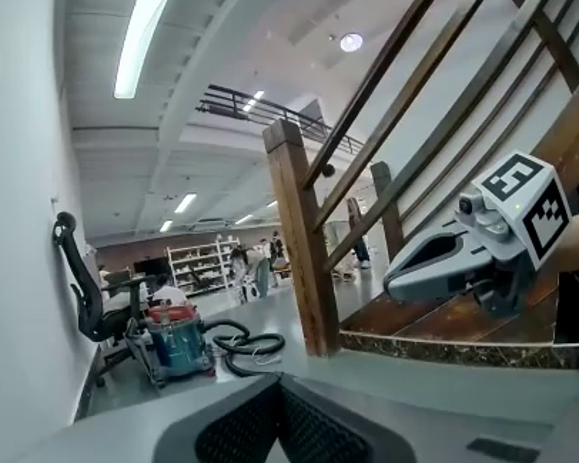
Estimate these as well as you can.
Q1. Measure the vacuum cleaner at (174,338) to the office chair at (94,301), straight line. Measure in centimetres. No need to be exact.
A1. Around 57 centimetres, point to point.

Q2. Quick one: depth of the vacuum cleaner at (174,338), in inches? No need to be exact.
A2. About 39 inches.

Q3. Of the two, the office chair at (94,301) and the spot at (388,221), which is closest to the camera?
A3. The office chair at (94,301), I think.

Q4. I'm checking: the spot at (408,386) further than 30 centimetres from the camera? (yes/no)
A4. yes

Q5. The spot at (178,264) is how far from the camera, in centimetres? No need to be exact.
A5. It's roughly 517 centimetres from the lens.

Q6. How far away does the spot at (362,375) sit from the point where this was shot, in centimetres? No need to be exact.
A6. Around 81 centimetres.

